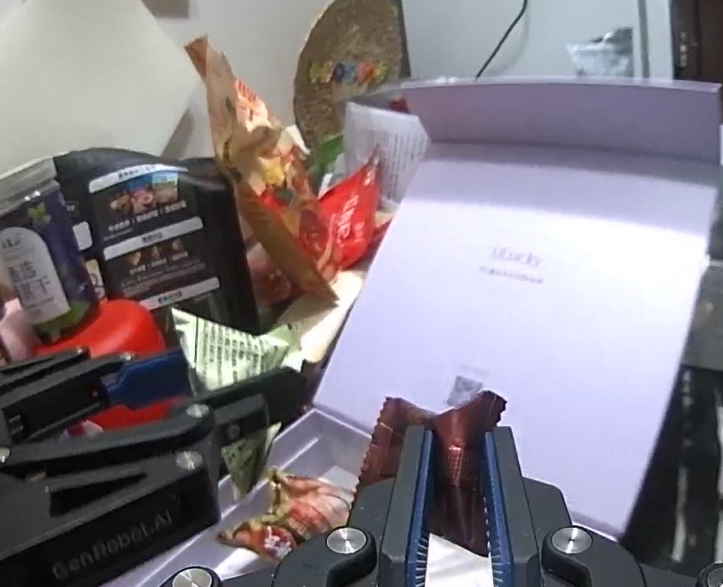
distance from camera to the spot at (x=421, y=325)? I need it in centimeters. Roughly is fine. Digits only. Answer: 32
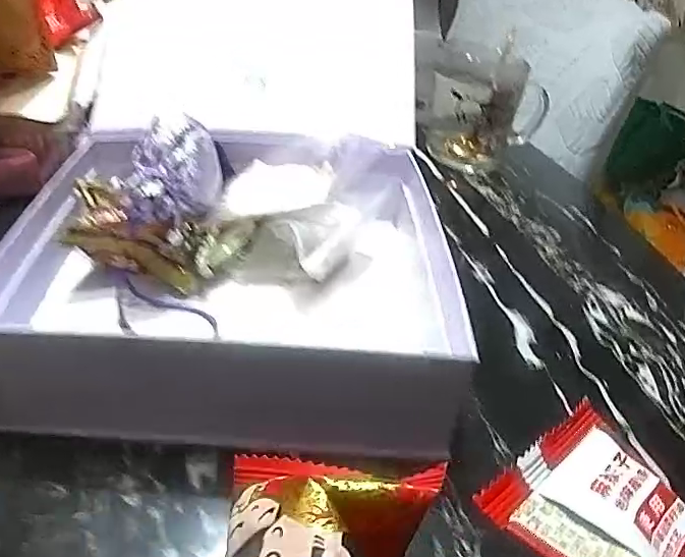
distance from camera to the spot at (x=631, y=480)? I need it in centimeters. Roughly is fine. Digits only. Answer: 15
